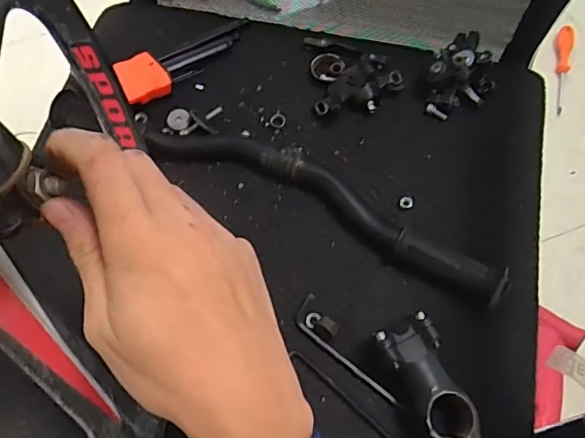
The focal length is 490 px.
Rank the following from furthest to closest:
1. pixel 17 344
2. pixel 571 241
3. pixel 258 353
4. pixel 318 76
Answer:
pixel 571 241
pixel 318 76
pixel 17 344
pixel 258 353

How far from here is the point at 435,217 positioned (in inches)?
16.13

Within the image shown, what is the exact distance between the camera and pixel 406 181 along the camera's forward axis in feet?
1.403

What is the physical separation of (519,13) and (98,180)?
437 millimetres

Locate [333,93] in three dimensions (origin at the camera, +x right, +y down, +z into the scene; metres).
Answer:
(0.039, -0.117, 0.455)

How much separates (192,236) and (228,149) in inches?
8.93

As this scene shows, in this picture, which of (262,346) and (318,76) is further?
(318,76)

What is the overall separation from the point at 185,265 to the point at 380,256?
0.225 meters

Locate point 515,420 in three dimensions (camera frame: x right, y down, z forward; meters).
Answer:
(0.163, 0.147, 0.350)

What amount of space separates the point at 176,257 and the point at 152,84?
0.290 m

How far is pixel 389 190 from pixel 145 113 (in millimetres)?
235

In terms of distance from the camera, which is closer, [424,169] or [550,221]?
[424,169]

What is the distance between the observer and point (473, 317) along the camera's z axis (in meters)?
0.356

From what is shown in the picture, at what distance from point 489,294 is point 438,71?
204 mm

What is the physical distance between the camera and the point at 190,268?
8.18 inches

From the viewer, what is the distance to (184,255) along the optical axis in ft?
0.681

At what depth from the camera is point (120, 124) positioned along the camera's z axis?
1.353ft

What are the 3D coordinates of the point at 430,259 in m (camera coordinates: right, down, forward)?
(0.106, 0.032, 0.373)

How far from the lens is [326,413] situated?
0.360 meters

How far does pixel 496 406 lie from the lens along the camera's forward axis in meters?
0.350

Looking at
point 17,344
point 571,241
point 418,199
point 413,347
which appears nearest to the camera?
point 17,344

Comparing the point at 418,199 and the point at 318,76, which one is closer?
the point at 418,199

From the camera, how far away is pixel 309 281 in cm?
39.9
